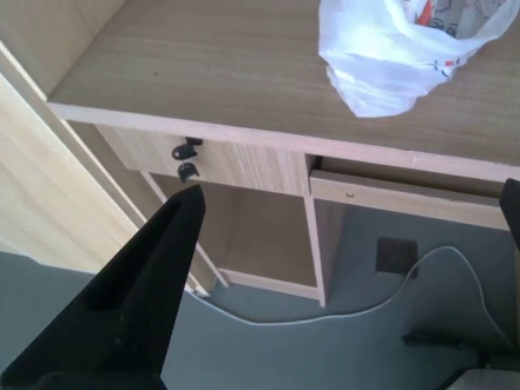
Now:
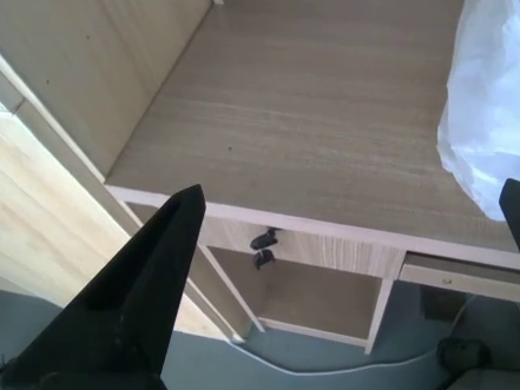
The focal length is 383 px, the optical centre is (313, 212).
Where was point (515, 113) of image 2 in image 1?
[356, 15]
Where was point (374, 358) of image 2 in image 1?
[329, 310]
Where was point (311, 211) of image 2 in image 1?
[217, 118]
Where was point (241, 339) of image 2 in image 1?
[205, 293]
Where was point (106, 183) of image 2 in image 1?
[48, 101]
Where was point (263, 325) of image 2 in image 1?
[227, 280]
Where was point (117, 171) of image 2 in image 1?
[58, 92]
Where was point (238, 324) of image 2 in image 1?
[200, 275]
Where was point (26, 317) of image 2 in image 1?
[5, 277]
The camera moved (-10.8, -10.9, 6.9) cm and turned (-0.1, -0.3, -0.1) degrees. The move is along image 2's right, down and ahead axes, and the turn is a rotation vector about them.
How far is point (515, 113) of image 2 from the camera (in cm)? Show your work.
Match in image 1: (356, 15)
Lens distortion: small
Corrected for the turn = (356, 15) rotated by (0.1, 0.3, 0.1) degrees = (358, 14)
Parallax in x = 358 - 515 = -157 px
Pixels from centre = 358 - 313 = 45 px
Depth = (focal length · move right - pixels from centre · move ahead) / parallax = (383 · (-10.8) - 45 · 6.9) / (-157) = (-4136.4 - 310.5) / (-157) = -4446.9 / (-157) = 28.3 cm
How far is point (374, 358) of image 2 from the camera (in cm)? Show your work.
Match in image 1: (329, 310)
Lens distortion: small
Corrected for the turn = (329, 310) rotated by (0.1, 0.3, 0.1) degrees = (331, 309)
Parallax in y = 309 - 358 = -49 px
Pixels from centre = 309 - 212 = 97 px
Depth = (focal length · move down - pixels from centre · move ahead) / parallax = (383 · (-10.9) - 97 · 6.9) / (-49) = (-4174.7 - 669.3) / (-49) = -4844 / (-49) = 98.9 cm
